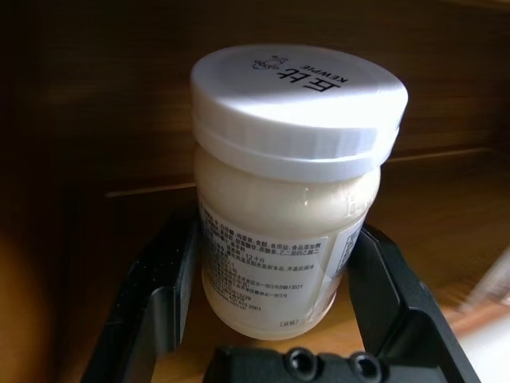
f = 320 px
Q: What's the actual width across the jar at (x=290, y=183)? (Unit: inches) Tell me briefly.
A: 1.7 inches wide.
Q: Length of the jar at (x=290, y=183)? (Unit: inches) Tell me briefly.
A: 3.5 inches, roughly.
